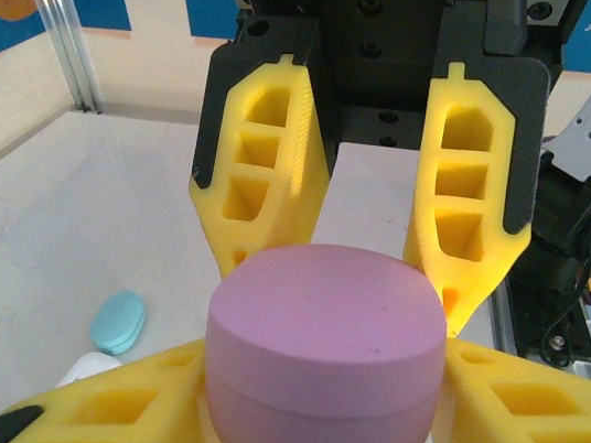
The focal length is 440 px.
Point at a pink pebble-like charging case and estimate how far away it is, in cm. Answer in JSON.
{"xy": [325, 338], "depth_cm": 6.3}
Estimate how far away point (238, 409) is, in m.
0.06
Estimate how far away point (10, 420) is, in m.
0.06
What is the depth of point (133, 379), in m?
0.07
